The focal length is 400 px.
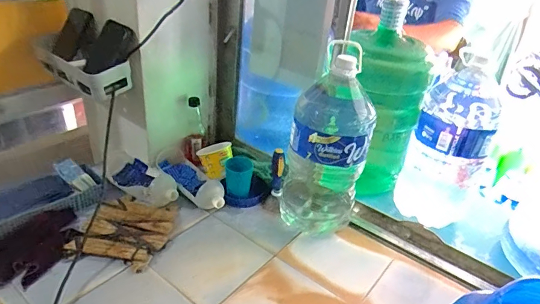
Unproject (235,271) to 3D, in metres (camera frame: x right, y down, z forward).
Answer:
(-0.071, 0.245, 0.813)

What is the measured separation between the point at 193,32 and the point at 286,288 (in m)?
0.594

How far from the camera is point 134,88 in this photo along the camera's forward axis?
91.9 cm

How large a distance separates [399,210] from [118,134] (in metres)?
0.742

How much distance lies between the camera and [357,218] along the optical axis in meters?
1.015

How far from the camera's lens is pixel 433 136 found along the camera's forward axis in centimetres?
86.4

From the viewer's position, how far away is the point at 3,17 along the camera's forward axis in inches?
36.93

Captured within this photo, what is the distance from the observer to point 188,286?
77.2 centimetres

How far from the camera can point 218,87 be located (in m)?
1.072

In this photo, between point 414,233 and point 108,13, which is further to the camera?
point 108,13

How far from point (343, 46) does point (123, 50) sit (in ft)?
1.589

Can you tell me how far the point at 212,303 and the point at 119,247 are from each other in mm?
233

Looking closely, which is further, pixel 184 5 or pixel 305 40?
pixel 305 40

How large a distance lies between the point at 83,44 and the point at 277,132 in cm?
55.9

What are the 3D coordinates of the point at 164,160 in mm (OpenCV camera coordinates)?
(-278, 23, 1051)

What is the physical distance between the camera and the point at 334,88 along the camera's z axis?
846 millimetres

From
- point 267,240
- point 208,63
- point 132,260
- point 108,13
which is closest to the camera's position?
point 132,260

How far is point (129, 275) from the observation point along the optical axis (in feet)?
2.582

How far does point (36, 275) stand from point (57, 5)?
1.910ft

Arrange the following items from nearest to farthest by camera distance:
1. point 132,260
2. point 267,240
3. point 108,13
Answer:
point 132,260 < point 267,240 < point 108,13

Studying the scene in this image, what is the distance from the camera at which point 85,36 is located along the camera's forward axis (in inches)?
34.48

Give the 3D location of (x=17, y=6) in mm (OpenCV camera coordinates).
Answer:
(-565, -326, 889)
